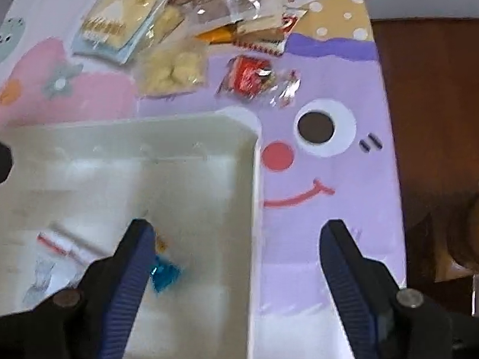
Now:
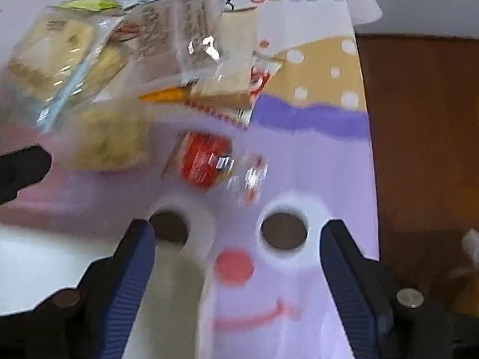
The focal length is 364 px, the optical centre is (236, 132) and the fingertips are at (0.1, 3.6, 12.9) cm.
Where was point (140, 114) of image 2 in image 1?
[198, 50]
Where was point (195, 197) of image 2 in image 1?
[243, 104]
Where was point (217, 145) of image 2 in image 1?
[261, 62]
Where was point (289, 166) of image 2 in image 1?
[317, 81]
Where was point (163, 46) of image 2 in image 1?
out of view
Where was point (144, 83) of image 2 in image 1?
[202, 24]
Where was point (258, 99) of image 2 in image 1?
[289, 36]
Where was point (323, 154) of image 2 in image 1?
[343, 72]
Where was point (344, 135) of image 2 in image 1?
[359, 58]
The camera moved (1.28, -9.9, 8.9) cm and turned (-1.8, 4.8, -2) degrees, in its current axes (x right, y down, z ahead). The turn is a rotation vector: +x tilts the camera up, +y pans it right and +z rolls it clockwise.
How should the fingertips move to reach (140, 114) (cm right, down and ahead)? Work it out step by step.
Same point in image 1: (198, 50)
Lens distortion: small
Without the rotation = (198, 50) rotated by (1.8, -4.8, 2) degrees = (170, 35)
Shift in y = 35 - 114 = -79 px
Pixels from centre = 35 - 132 = -97 px
Depth = (focal length * move down - pixels from centre * move ahead) / shift = (364 * (-9.9) - (-97) * 8.9) / (-79) = (-3603.6 - (-863.3)) / (-79) = -2740.3 / (-79) = 34.7 cm
Right of the camera: about -9.4 cm
Down from the camera: about -1.7 cm
From the fingertips = (right, down, depth) - fingertips = (-9.4, -1.7, 34.7) - (0.1, 3.6, 12.9) = (-9.5, -5.3, 21.8) cm
Would closing now pinch that exact spot? no
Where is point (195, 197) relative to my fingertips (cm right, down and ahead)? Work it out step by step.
Same point in image 1: (243, 104)
Lens distortion: small
Without the rotation = (243, 104) rotated by (1.8, -4.8, 2) degrees = (214, 92)
Shift in y = 92 - 197 = -105 px
Pixels from centre = 92 - 132 = -40 px
Depth = (focal length * move down - pixels from centre * move ahead) / shift = (364 * (-9.9) - (-40) * 8.9) / (-105) = (-3603.6 - (-356)) / (-105) = -3247.6 / (-105) = 30.9 cm
Right of the camera = (x - centre x) * depth / focal length = (195 - 236) * 30.9 / 364 = -3.5 cm
Down from the camera = (y - centre y) * depth / focal length = (197 - 132) * 30.9 / 364 = 5.5 cm
From the fingertips = (right, down, depth) - fingertips = (-3.5, 5.5, 30.9) - (0.1, 3.6, 12.9) = (-3.6, 1.9, 18.0) cm
Would closing now pinch that exact spot? no
